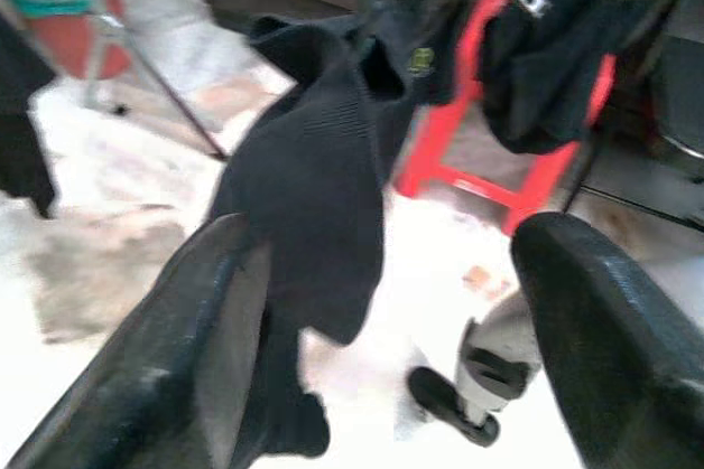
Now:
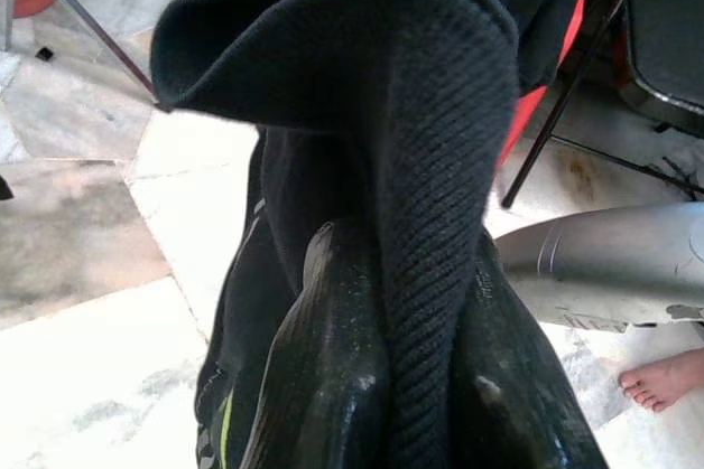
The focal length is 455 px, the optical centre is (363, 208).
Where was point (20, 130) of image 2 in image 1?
[95, 176]
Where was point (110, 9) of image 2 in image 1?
[176, 70]
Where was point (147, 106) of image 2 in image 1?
[204, 156]
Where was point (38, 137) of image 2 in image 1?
[109, 182]
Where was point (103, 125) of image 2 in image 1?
[166, 173]
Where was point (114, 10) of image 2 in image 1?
[180, 71]
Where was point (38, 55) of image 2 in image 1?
[115, 111]
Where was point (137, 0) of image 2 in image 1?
[200, 62]
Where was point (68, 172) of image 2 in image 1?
[133, 215]
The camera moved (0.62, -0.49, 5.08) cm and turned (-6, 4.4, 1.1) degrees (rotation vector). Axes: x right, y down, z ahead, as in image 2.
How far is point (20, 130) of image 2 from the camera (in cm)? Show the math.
In image 1: (95, 176)
Lens distortion: small
With the camera's turn undone = (95, 176) rotated by (6, -4.4, -1.1) degrees = (41, 131)
Shift in x = 41 - 20 = 21 px
Pixels from centre = 41 - 363 = -322 px
Depth = (focal length * move right - pixels from centre * move ahead) / shift = (455 * 0.62 - (-322) * 5.08) / 21 = (282.1 - (-1635.76)) / 21 = 1917.86 / 21 = 91.3 cm
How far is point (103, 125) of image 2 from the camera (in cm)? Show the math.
In image 1: (166, 173)
Lens distortion: small
With the camera's turn undone = (166, 173) rotated by (6, -4.4, -1.1) degrees = (119, 127)
Shift in x = 119 - 103 = 16 px
Pixels from centre = 119 - 363 = -244 px
Depth = (focal length * move right - pixels from centre * move ahead) / shift = (455 * 0.62 - (-244) * 5.08) / 16 = (282.1 - (-1239.52)) / 16 = 1521.62 / 16 = 95.1 cm
